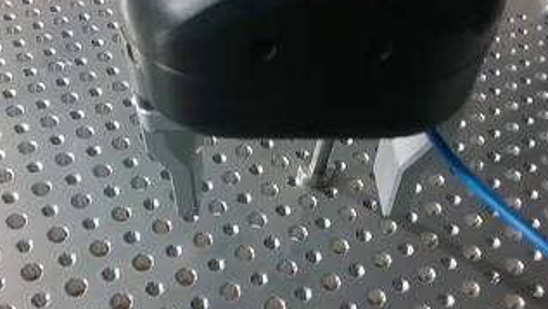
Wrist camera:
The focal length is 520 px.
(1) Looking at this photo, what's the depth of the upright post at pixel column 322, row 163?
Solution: Roughly 26.1 centimeters.
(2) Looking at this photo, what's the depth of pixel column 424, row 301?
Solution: Roughly 23.1 centimeters.
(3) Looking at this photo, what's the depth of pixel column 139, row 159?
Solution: Roughly 26.3 centimeters.
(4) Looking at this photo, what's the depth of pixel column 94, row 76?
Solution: Roughly 30.2 centimeters.
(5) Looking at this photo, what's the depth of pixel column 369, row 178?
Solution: Roughly 27.5 centimeters.
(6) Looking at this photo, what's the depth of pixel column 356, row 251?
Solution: Roughly 24.4 centimeters.
